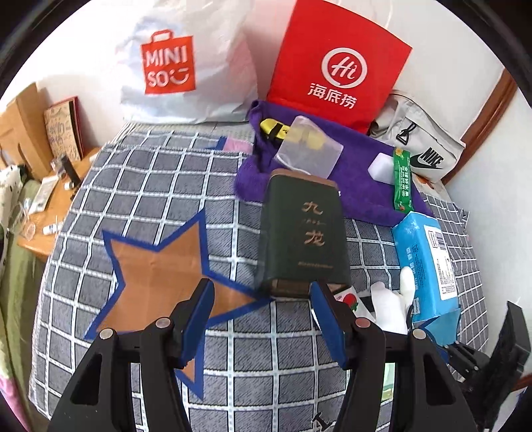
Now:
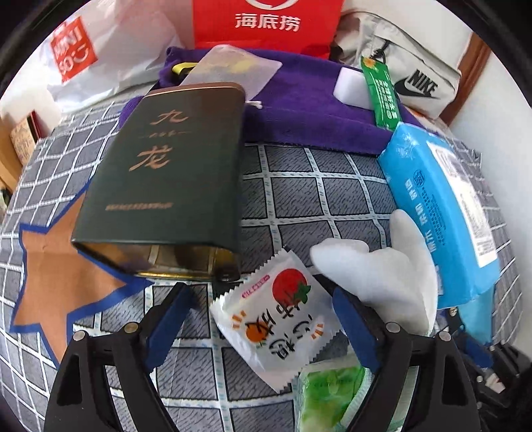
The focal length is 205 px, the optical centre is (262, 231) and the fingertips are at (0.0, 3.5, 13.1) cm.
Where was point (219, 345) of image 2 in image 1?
[315, 334]
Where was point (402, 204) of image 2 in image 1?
[402, 261]
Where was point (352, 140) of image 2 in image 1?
[380, 218]
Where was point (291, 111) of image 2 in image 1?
[351, 198]
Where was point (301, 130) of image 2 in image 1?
[355, 212]
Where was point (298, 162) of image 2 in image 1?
[349, 230]
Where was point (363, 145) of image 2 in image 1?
[386, 221]
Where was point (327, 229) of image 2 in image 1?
[364, 273]
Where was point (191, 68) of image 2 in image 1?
[277, 131]
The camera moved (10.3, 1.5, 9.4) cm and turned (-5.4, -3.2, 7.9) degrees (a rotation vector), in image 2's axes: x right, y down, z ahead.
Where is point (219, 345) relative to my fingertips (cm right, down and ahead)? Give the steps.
In image 1: (315, 334)
Lens distortion: too large to triangulate
Estimated depth ≈ 10.2 cm
Right of the camera ≈ -2.5 cm
Down from the camera ≈ 6.6 cm
From the fingertips = (right, down, depth) - fingertips = (-2.5, 6.6, 10.2) - (0.0, 3.5, 13.1) = (-2.5, 3.1, -2.9) cm
Would the fingertips close on that exact spot? no
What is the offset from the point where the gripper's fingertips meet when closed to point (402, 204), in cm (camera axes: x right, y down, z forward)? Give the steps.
In image 1: (402, 261)
Lens distortion: too large to triangulate
Estimated depth ≈ 15.2 cm
Right of the camera ≈ 12.6 cm
Down from the camera ≈ -2.4 cm
From the fingertips = (right, down, depth) - fingertips = (12.6, -2.4, 15.2) - (0.0, 3.5, 13.1) = (12.6, -5.9, 2.1) cm
Would the fingertips close on that exact spot? no
